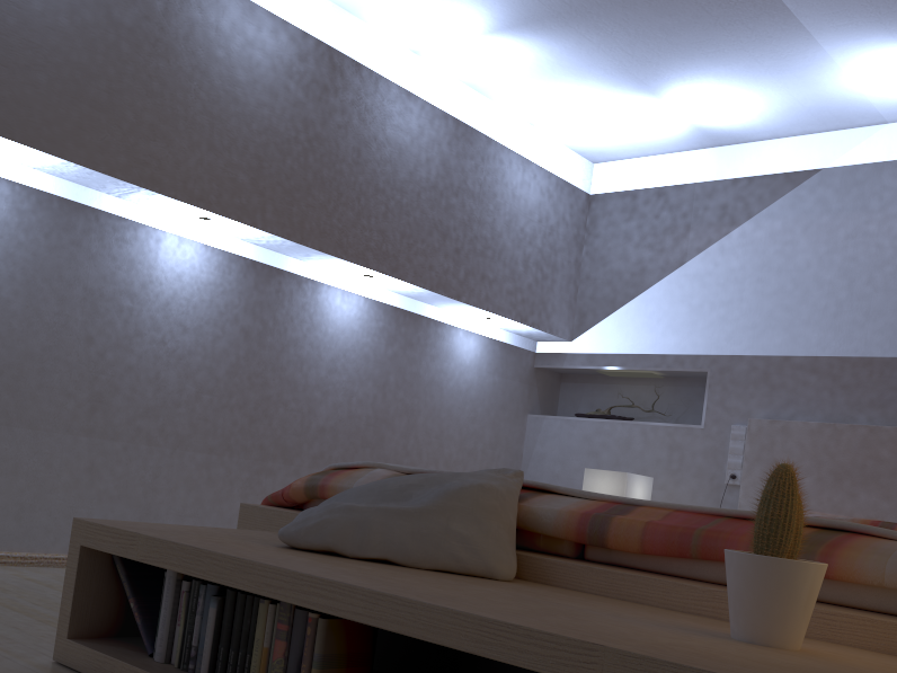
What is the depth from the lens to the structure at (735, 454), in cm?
481.9
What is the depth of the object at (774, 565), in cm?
151.4
